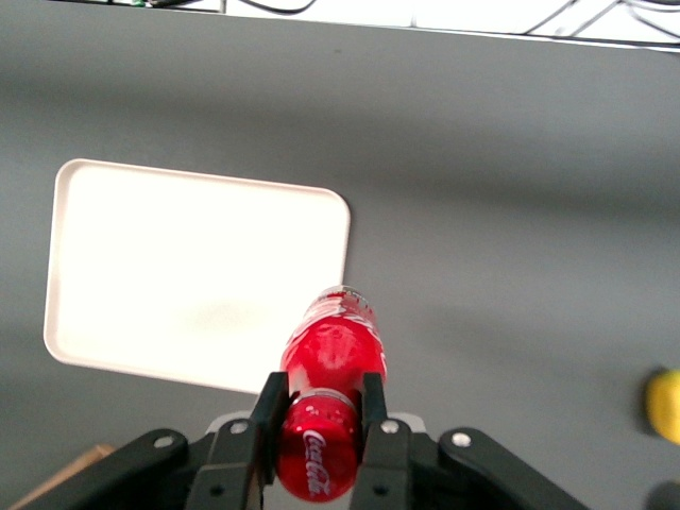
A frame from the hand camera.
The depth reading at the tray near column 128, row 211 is 52 cm.
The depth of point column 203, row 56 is 51 cm.
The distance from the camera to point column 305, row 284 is 52 cm.
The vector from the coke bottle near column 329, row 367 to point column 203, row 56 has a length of 50 cm.
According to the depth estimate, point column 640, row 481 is 51 cm from the camera.
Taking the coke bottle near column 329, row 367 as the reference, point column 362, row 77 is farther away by 35 cm.
